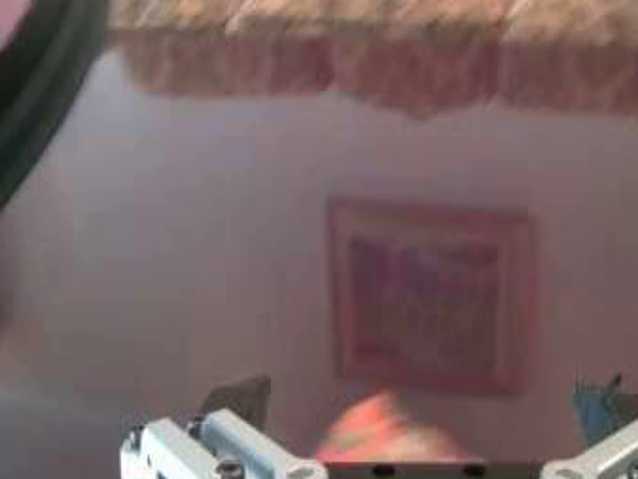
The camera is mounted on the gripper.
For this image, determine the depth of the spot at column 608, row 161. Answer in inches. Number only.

21.2

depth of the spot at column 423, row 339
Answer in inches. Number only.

14.8

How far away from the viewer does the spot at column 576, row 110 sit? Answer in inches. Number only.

25.2

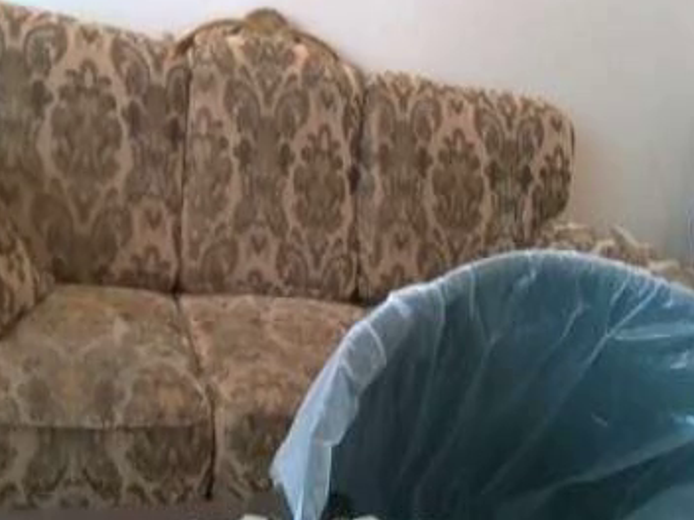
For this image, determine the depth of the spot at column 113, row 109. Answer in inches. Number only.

64.3

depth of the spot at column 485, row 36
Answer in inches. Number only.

93.7

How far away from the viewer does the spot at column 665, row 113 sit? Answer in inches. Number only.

108.1

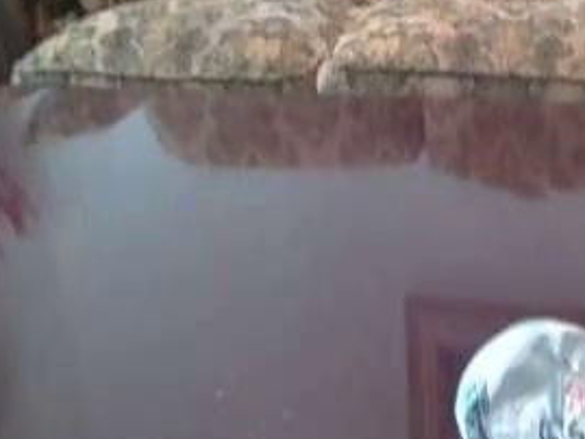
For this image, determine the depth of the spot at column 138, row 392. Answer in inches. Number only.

14.3

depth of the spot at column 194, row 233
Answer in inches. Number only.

19.8

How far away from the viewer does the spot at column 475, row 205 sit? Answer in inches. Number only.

19.0

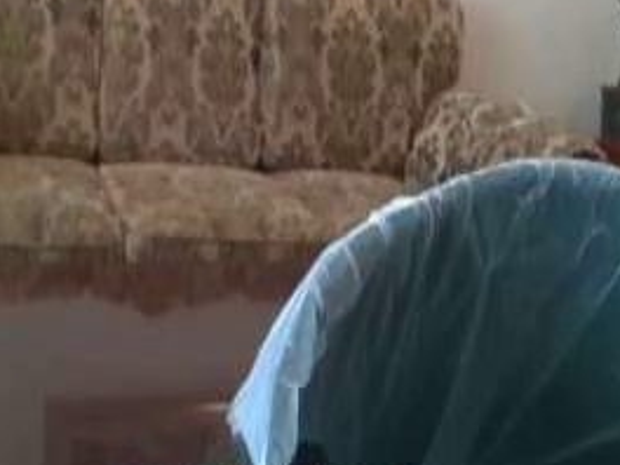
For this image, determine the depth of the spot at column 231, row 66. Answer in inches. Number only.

97.3

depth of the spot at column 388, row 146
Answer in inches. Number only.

105.6

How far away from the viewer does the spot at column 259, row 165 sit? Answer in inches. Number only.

99.4

